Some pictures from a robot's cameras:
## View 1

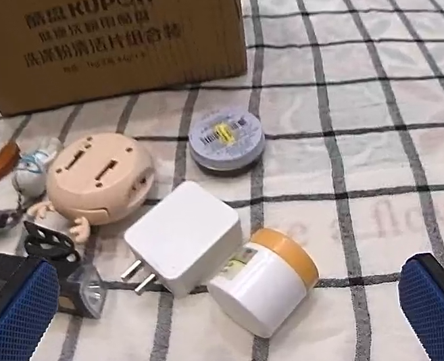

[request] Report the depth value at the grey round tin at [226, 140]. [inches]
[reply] Looks like 10.6 inches.
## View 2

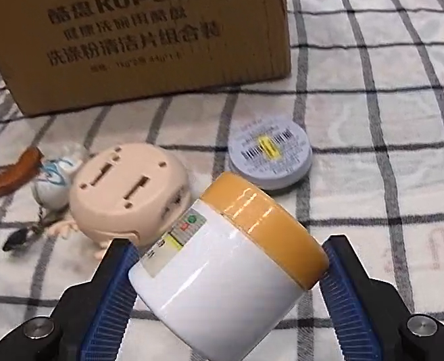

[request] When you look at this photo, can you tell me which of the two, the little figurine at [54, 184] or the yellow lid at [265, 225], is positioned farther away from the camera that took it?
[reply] The little figurine sits farther back.
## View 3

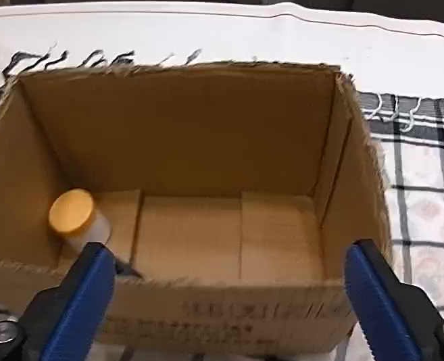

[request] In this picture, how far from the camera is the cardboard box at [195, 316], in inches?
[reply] I'd say 8.1 inches.
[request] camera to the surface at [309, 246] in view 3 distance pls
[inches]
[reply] Close to 13.2 inches.
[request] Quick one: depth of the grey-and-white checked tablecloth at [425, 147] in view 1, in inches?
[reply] About 10.3 inches from the camera.
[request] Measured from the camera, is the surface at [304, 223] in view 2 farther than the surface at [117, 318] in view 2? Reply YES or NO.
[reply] YES.
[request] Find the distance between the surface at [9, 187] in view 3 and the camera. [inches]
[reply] Depth: 10.4 inches.
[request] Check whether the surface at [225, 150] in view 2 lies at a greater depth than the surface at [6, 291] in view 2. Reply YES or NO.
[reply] YES.
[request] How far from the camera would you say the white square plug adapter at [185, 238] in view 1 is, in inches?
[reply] Roughly 8.6 inches.
